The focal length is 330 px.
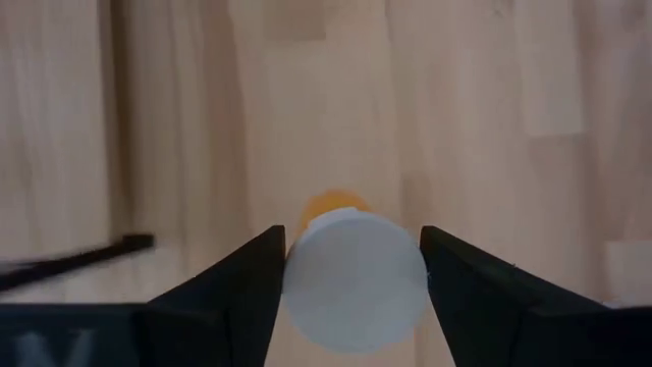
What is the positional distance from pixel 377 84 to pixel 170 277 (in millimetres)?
205

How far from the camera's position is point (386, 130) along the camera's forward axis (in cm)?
23.8

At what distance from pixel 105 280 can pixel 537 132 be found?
13.05 inches

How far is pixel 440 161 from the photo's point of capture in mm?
236

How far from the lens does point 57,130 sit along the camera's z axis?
0.198m

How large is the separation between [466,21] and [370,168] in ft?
0.422

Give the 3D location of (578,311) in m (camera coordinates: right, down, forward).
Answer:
(0.044, 0.022, 0.057)

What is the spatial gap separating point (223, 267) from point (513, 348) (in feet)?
0.202

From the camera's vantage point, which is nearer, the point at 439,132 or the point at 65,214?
the point at 65,214

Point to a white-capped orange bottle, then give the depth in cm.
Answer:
(355,275), 9.2 cm

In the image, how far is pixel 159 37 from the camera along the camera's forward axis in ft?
0.805

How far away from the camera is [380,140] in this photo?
23.7 cm

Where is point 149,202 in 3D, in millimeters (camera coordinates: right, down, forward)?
(-131, 11, 241)

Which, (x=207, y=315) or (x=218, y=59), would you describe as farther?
(x=218, y=59)

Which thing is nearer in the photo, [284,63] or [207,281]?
[207,281]

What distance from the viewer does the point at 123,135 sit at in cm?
24.3

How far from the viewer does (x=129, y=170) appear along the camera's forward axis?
0.242m

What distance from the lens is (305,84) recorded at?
0.241 m
